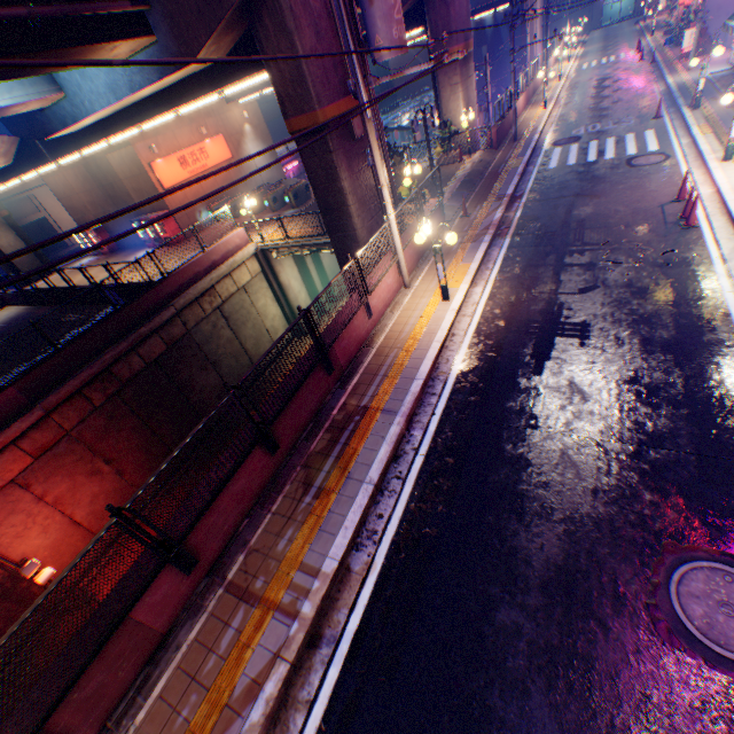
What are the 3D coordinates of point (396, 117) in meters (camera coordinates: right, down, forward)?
(3.11, -26.53, 39.03)

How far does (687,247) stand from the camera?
961 cm

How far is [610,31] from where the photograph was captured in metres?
52.0

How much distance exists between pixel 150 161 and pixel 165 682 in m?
26.7

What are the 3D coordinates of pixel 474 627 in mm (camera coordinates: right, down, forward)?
(1399, 3405, 4789)

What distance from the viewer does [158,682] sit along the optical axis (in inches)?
203

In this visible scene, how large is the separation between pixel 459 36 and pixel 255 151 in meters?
17.5

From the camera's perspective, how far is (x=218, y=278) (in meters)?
17.9

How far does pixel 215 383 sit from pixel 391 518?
14.7m

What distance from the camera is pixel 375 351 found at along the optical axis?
9.64m

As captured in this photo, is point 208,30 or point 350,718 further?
point 208,30

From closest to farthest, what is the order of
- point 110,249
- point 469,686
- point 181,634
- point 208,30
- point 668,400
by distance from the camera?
point 469,686 < point 181,634 < point 668,400 < point 208,30 < point 110,249

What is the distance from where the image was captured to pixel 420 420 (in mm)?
7695

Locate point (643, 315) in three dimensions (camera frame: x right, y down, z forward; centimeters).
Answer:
(617, -114, 817)

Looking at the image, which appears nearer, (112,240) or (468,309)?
(112,240)

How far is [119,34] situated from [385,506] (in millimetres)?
13059

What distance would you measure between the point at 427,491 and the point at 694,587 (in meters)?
3.57

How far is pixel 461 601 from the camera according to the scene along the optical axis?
505 cm

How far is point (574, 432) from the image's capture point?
650 cm

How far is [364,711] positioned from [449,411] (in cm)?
491

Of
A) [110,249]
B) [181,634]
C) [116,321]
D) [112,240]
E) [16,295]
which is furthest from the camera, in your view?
[110,249]

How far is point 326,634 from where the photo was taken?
520cm

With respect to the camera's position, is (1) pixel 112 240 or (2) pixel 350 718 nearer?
(1) pixel 112 240
